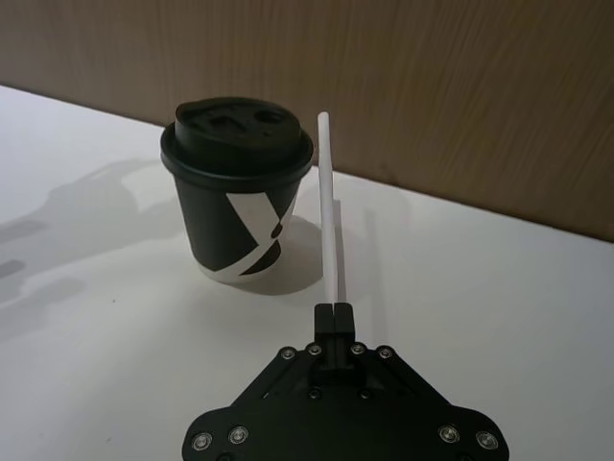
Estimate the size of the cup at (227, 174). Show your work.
True span ≈ 11.4 cm
Endpoints: (198, 262), (253, 99)
Apparent span = √((253 - 198)² + (262 - 99)²) = 172 px
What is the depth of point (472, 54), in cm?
29.8
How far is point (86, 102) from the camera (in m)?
0.436
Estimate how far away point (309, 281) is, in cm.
27.0
